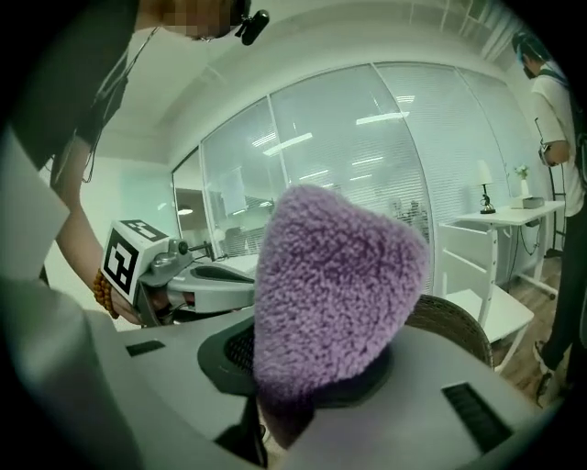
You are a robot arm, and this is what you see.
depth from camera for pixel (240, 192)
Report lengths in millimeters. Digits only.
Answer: 1375
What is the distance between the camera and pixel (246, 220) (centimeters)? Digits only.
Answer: 139.4
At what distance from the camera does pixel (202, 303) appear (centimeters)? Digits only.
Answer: 11.8
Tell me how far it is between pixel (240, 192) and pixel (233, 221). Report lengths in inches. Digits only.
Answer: 13.2
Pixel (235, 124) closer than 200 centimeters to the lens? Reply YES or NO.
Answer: YES
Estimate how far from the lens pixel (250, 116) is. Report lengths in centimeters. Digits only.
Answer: 118.4
